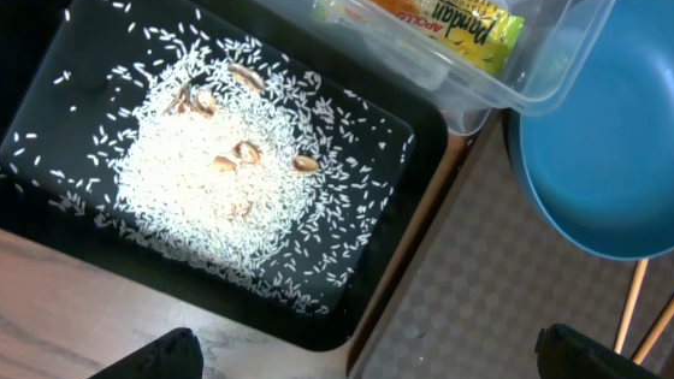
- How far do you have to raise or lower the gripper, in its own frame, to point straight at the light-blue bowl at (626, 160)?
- Down: 39 mm
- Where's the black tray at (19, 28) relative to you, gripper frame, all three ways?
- Left: 207 mm, up: 67 mm, forward: 185 mm
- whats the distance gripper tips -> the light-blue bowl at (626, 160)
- 344 mm
